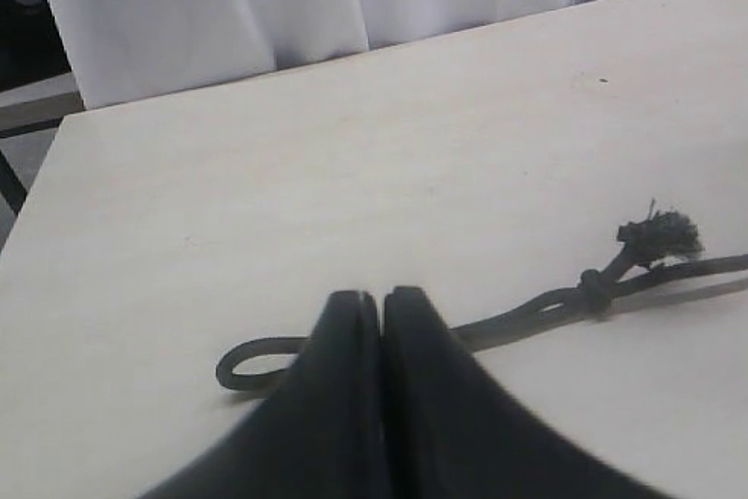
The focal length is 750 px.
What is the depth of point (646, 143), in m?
0.477
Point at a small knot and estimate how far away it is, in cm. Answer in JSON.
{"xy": [595, 291], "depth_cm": 37.5}
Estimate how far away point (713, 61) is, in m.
0.543
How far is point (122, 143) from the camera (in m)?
0.624
